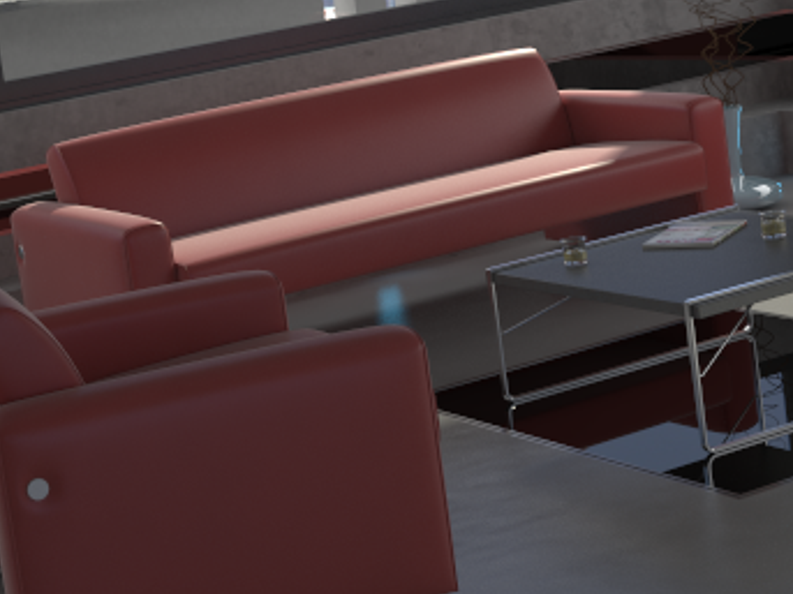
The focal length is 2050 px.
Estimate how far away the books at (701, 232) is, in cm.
649.5
